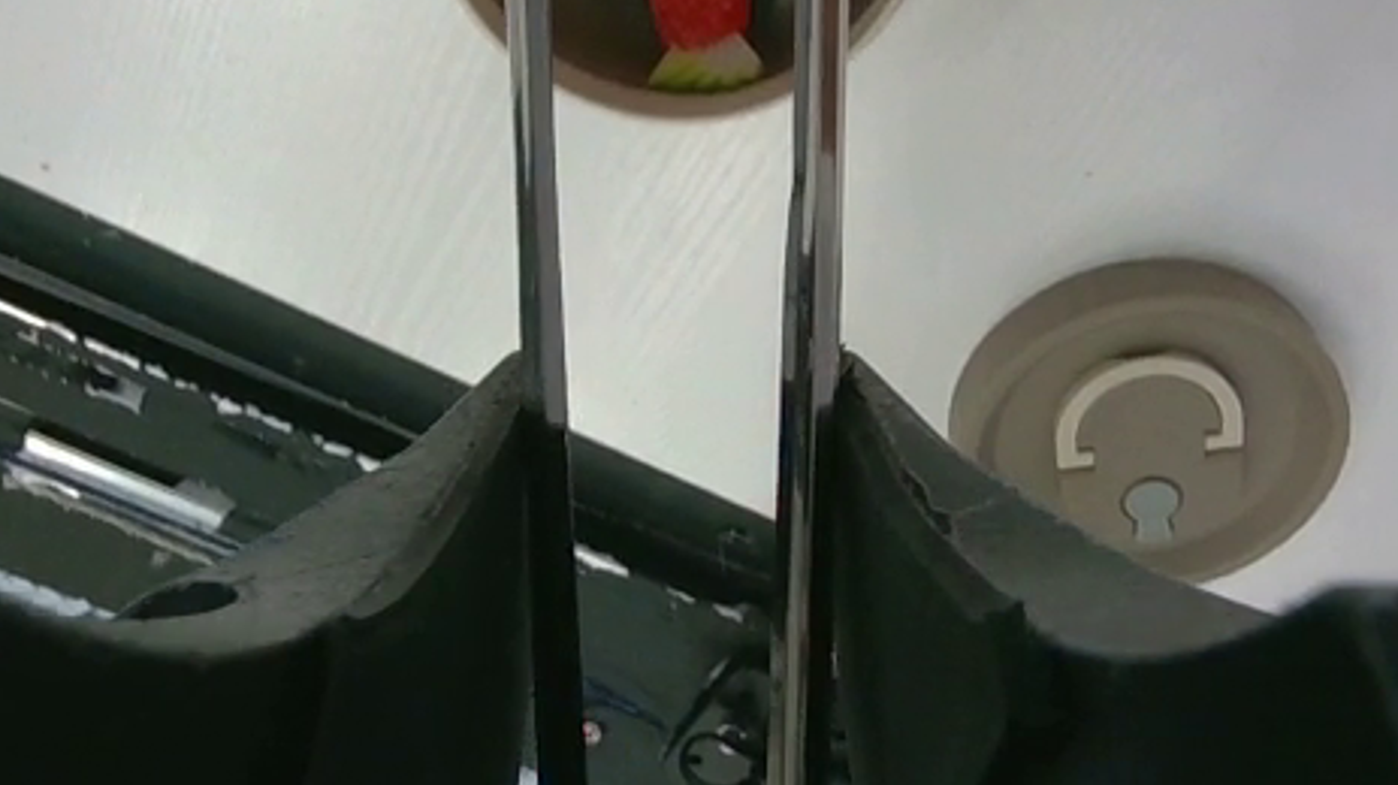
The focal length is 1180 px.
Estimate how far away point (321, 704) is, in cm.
5.2
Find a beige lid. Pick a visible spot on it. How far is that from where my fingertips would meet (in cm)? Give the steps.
Where the fingertips would meet: pixel (682, 367), depth ≈ 14.9 cm
Beige lid: pixel (1157, 397), depth ≈ 34.7 cm
Ahead = object depth - fingertip depth = 34.7 - 14.9 = 19.8 cm
Right of the fingertips ≈ 13.8 cm
Down from the fingertips ≈ 3.1 cm
Total distance = √(ahead² + right² + down²) = √(19.8² + 13.8² + 3.1²) = 24.3 cm
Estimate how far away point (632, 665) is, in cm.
43.1
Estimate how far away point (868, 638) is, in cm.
9.8
